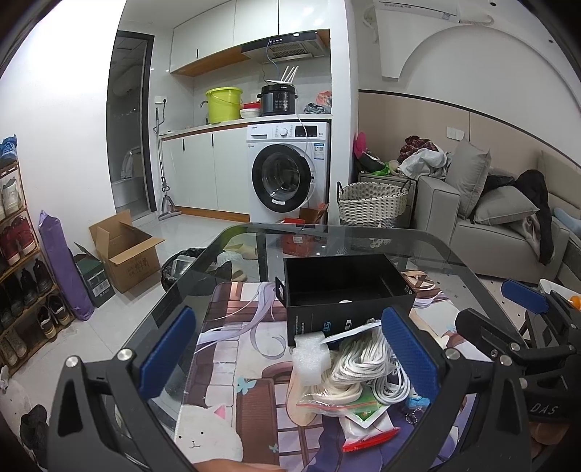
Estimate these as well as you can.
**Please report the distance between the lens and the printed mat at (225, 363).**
25.3 centimeters

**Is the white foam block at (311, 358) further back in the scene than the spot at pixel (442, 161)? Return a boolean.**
false

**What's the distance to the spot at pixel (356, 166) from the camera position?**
158.9 centimeters

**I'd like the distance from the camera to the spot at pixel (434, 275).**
44.1 centimeters

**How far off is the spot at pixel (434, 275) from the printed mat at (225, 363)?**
47.0 centimeters

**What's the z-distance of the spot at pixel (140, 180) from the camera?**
200.5 centimeters

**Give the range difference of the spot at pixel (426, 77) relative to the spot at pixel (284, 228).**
55.5 centimeters

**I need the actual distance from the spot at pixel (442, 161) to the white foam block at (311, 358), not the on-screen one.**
172.8 centimeters

